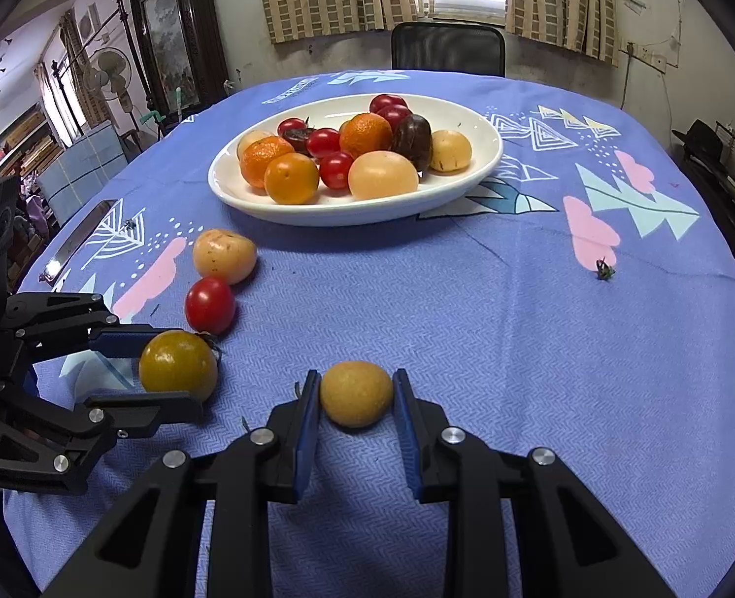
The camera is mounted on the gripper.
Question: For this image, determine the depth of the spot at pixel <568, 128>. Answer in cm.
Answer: 28.8 centimetres

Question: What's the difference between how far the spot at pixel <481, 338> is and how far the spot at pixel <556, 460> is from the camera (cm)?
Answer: 7.6 centimetres

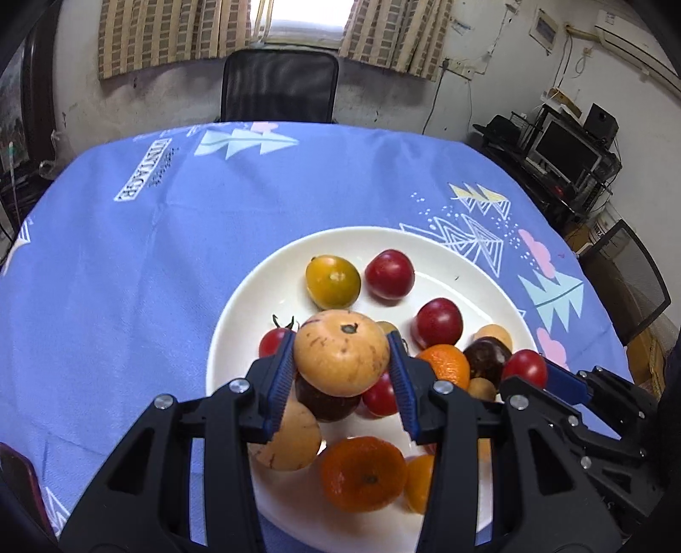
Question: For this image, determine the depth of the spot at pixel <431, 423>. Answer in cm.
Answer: 6.5 centimetres

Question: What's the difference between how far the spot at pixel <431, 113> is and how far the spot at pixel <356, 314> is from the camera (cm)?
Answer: 104.9 centimetres

